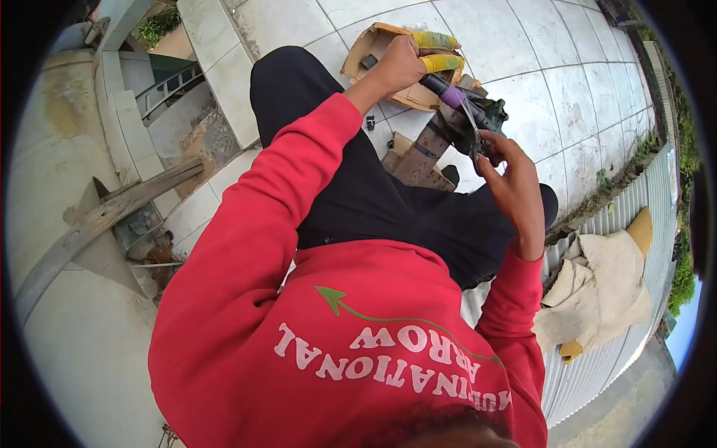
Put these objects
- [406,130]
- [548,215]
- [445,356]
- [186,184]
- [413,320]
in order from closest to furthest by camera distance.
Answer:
[445,356] → [413,320] → [548,215] → [406,130] → [186,184]

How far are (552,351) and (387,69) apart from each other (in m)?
1.705

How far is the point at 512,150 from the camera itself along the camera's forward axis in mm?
255

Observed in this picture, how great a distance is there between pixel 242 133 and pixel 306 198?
62.9cm

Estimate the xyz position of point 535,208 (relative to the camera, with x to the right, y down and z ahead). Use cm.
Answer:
(24.2, -1.9, 24.0)

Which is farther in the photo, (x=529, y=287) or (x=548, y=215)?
(x=548, y=215)

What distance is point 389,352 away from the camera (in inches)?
6.90

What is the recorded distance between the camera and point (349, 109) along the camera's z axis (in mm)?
300

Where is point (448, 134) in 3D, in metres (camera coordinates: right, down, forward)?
(0.198, -0.190, 0.442)

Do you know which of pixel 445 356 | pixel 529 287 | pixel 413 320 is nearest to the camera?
pixel 445 356

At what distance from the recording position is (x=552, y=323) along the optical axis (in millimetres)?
779

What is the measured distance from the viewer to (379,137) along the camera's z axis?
0.784 meters

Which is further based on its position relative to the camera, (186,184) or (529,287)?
(186,184)

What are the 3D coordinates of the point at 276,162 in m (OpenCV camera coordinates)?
(-0.112, -0.086, 0.303)

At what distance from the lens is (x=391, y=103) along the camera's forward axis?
0.744 metres

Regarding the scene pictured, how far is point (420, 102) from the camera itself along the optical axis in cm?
73.1

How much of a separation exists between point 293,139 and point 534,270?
406 mm

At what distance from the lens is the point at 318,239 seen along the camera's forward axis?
1.378ft

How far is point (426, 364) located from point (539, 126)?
3.521ft

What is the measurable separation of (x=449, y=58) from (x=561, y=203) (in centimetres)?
113.3

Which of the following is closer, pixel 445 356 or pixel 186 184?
pixel 445 356

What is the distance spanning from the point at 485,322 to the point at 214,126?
4.217 ft

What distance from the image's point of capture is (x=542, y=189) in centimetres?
46.3
